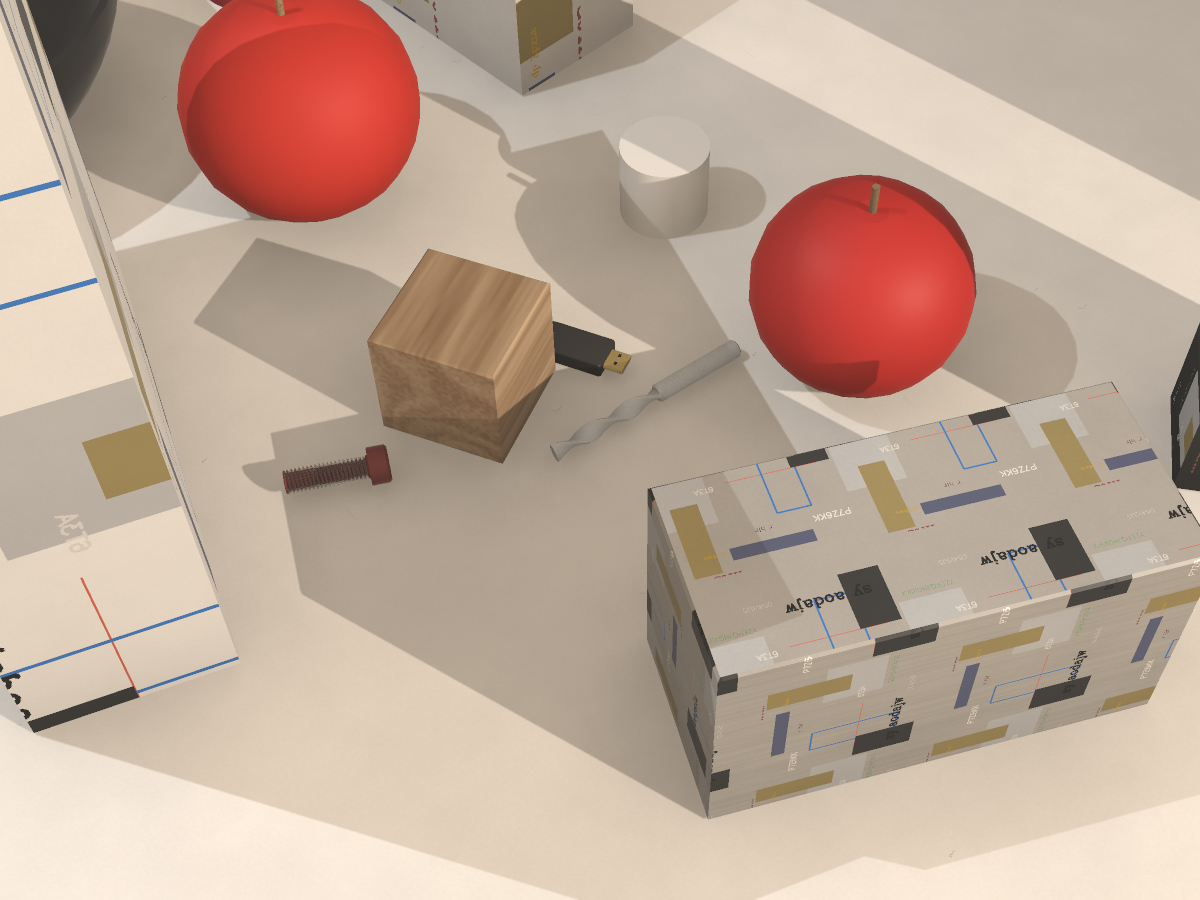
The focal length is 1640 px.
<question>please estimate depth for the plug at pixel column 587, row 351
Round it.</question>
<answer>about 22 in</answer>
<question>please estimate depth for the box at pixel column 915, row 594
Round it.</question>
<answer>about 16 in</answer>
<question>please estimate depth for the cylinder at pixel column 664, row 177
Round it.</question>
<answer>about 22 in</answer>
<question>please estimate depth for pixel column 465, row 334
Round it.</question>
<answer>about 20 in</answer>
<question>please estimate depth for pixel column 278, row 789
Round it.</question>
<answer>about 18 in</answer>
<question>please estimate depth for the bolt at pixel column 343, row 471
Round it.</question>
<answer>about 20 in</answer>
<question>So which is further, pixel column 808, row 200 or pixel column 542, row 106?</question>
<answer>pixel column 542, row 106</answer>
